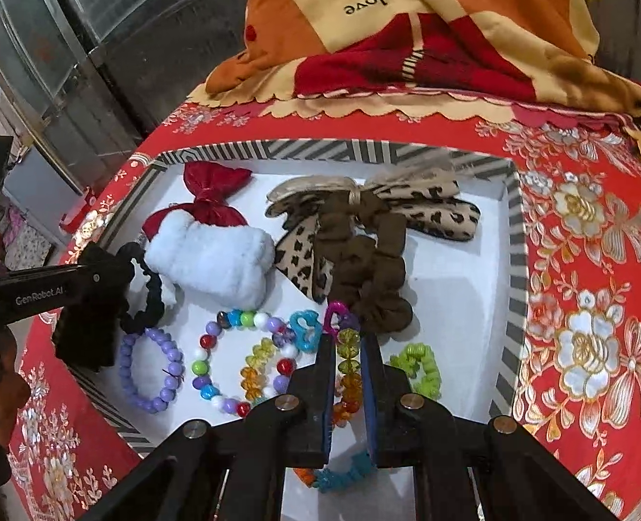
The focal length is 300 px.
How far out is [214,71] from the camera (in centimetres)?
41.5

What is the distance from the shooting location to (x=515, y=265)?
12.5cm

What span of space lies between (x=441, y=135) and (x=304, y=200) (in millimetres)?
142

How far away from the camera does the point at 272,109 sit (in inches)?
12.77

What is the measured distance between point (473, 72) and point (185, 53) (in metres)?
0.782

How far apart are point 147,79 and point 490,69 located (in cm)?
102.3

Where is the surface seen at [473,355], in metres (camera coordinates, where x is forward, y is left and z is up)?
(0.132, -0.077, -0.048)

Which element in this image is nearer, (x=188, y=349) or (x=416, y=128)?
(x=188, y=349)

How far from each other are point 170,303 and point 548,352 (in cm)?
25.2

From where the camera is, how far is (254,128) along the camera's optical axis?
317 mm

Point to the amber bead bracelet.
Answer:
(349, 363)

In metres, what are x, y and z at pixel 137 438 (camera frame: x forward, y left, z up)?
(0.133, 0.114, -0.106)

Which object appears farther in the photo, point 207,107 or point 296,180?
point 207,107

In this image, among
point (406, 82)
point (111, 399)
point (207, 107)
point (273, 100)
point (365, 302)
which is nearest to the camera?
point (365, 302)

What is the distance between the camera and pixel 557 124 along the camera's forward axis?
19.8 centimetres

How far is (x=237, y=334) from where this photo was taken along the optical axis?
0.582ft

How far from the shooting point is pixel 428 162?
0.544 ft

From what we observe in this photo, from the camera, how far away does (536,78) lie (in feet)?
0.677
